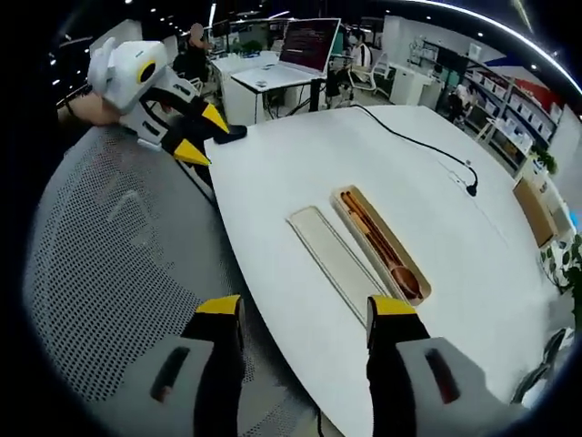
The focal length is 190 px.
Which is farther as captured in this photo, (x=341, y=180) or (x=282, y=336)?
(x=341, y=180)

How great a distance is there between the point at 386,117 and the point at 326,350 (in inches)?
30.22

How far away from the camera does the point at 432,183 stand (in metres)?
0.402

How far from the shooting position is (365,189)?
376 millimetres

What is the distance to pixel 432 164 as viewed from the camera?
1.500 ft

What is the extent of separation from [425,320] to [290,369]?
0.207 m

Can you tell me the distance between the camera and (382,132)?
547mm

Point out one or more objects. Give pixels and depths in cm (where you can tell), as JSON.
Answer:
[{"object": "black cable", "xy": [414, 140]}, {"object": "wooden spoon", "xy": [396, 266], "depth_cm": 25.8}, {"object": "white table", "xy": [300, 164], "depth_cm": 41.9}]

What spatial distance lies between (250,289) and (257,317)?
0.139 ft

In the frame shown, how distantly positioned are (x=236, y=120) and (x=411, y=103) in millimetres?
3128

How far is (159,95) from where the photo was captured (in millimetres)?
158

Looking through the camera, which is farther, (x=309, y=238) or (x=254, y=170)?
(x=254, y=170)

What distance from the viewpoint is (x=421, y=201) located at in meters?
0.362

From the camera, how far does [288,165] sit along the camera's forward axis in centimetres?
41.7

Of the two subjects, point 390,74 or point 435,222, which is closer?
point 435,222

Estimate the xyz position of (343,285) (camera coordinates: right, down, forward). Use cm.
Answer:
(6.0, 10.2, 25.5)

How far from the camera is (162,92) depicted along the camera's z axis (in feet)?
0.515

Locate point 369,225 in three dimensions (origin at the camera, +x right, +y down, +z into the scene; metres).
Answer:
(0.115, 0.020, 0.308)
